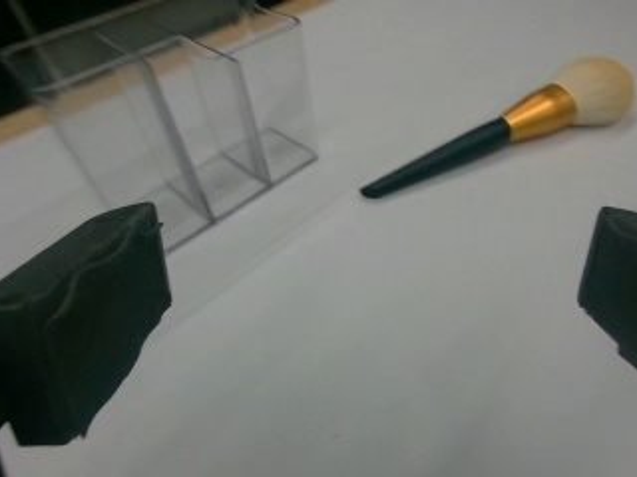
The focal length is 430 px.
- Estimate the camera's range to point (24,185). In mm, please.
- It's about 308 mm away.
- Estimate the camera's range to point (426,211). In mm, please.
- It's about 235 mm away.
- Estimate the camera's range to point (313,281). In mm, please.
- It's about 212 mm away.
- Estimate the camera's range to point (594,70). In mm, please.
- It's about 258 mm away.
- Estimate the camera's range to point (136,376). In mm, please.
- It's about 188 mm away.
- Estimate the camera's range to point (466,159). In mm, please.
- It's about 255 mm away.
